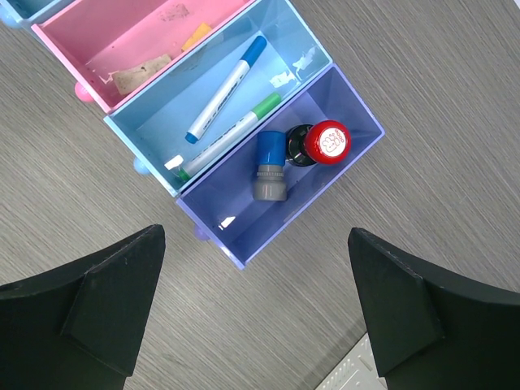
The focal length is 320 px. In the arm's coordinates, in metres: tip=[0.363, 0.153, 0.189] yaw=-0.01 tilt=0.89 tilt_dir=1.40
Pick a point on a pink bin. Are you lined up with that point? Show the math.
Pink bin: pixel (127, 32)
Going straight down, the gripper lands at: (224, 212)
Error right in the picture ≈ -0.092 m
Error up in the picture ≈ 0.165 m
Picture right, in the arm's axes = (cos(yaw), sin(yaw)) = (cos(-0.01), sin(-0.01)) = (1.000, -0.010)
Picture up, in the arm's axes = (-sin(yaw), cos(yaw)) = (0.010, 1.000)
Move = error right × picture right + error up × picture up = -0.092 × (1.000, -0.010) + 0.165 × (0.010, 1.000) = (-0.090, 0.166) m
New position = tip + move = (0.363, 0.153) + (-0.090, 0.166) = (0.273, 0.319) m
Length of the move = √((-0.090)² + 0.166²) = 0.189 m
Lined up (within 0.02 m)? 0.189 ≥ 0.02, so no
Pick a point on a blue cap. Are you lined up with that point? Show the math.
Blue cap: pixel (270, 142)
Going straight down, the gripper lands at: (224, 212)
Error right in the picture ≈ 0.038 m
Error up in the picture ≈ 0.065 m
Picture right, in the arm's axes = (cos(yaw), sin(yaw)) = (cos(-0.01), sin(-0.01)) = (1.000, -0.010)
Picture up, in the arm's axes = (-sin(yaw), cos(yaw)) = (0.010, 1.000)
Move = error right × picture right + error up × picture up = 0.038 × (1.000, -0.010) + 0.065 × (0.010, 1.000) = (0.039, 0.065) m
New position = tip + move = (0.363, 0.153) + (0.039, 0.065) = (0.402, 0.218) m
Length of the move = √(0.039² + 0.065²) = 0.076 m
Lined up (within 0.02 m)? 0.076 ≥ 0.02, so no
